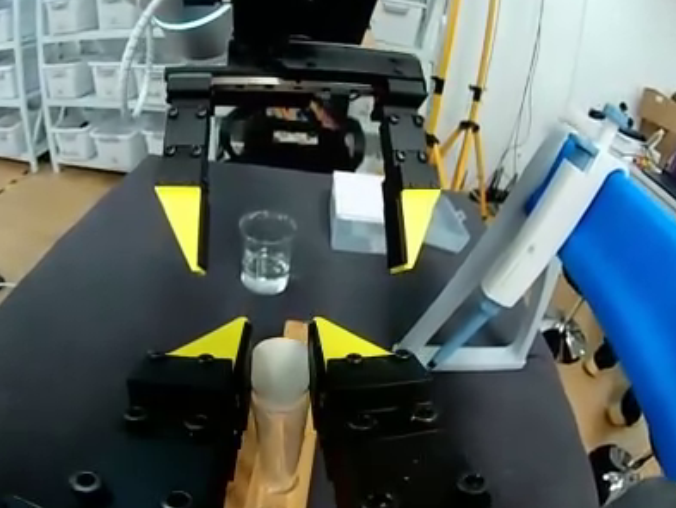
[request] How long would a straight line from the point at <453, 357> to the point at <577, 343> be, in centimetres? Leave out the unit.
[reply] 149.0
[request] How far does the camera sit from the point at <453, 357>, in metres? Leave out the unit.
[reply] 0.376
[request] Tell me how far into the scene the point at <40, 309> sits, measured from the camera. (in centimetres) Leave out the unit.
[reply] 32.1
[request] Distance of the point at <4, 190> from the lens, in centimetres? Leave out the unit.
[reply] 160.9
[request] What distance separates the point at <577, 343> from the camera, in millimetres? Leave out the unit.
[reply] 1414
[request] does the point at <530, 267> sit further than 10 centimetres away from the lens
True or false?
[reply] true
